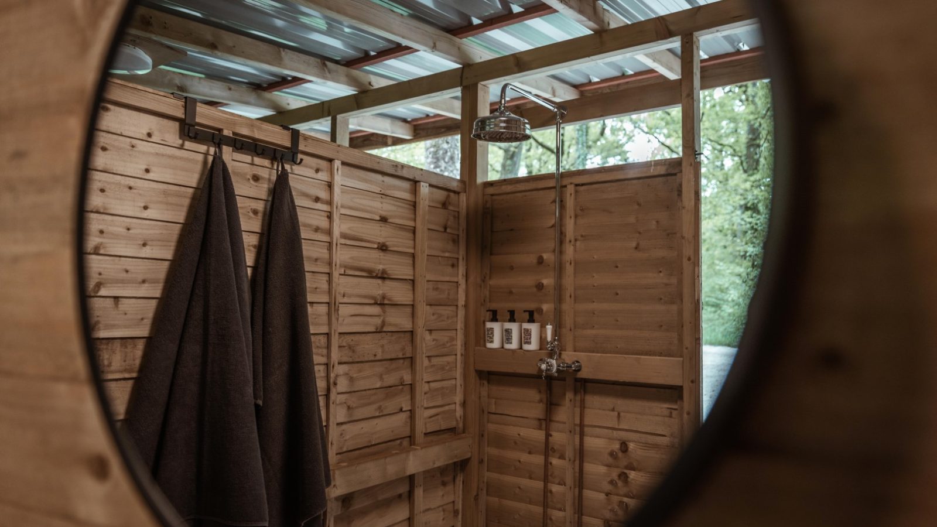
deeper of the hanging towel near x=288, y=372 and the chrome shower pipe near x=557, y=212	The chrome shower pipe.
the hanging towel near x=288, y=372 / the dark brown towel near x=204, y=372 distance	0.30 metres.
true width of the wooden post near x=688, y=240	0.06 metres.
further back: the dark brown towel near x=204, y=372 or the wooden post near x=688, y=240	The wooden post.
